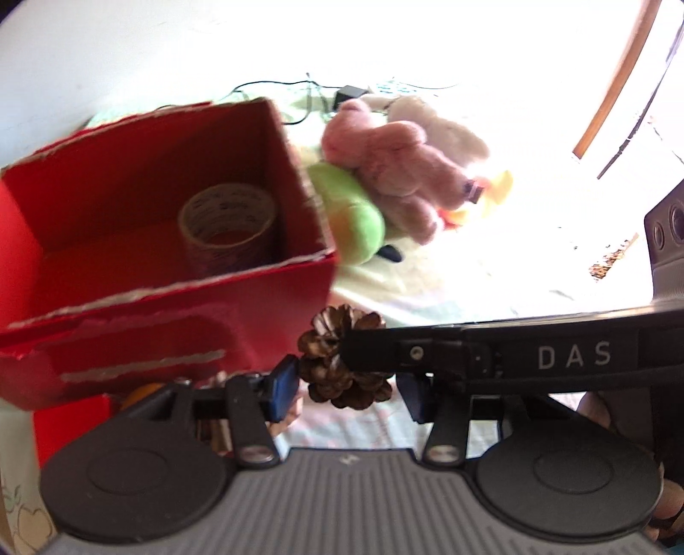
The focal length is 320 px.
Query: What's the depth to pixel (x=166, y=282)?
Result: 26.2 centimetres
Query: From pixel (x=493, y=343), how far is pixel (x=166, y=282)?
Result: 28.2 centimetres
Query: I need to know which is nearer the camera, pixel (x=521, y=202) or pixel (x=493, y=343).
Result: pixel (x=493, y=343)
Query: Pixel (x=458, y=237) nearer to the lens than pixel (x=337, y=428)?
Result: no
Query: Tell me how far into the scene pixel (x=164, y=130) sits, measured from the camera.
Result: 22.2 centimetres
